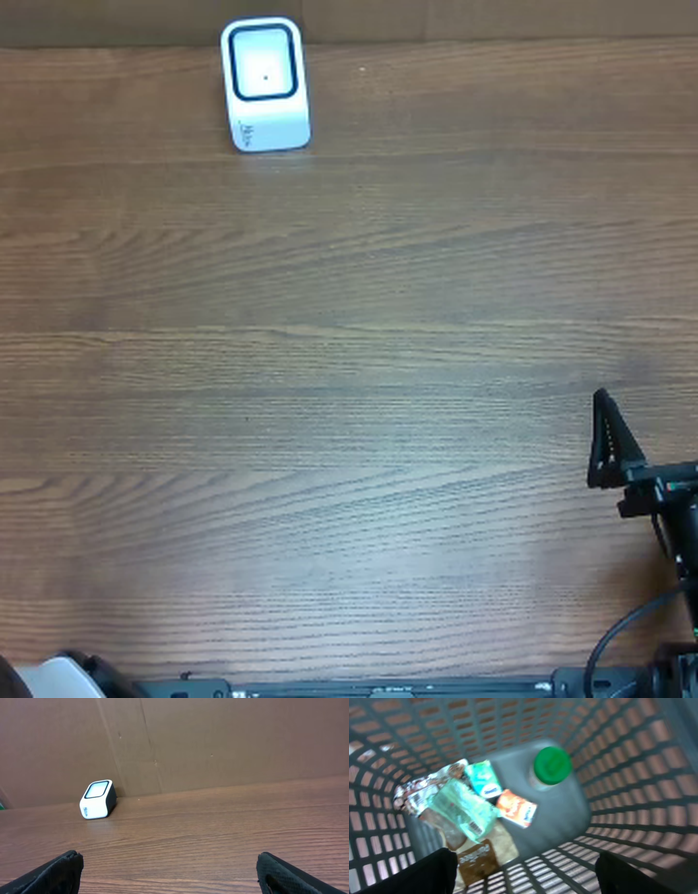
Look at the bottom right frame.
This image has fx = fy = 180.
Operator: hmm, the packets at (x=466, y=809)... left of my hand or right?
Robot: left
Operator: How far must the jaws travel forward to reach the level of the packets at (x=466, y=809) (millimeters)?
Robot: 194
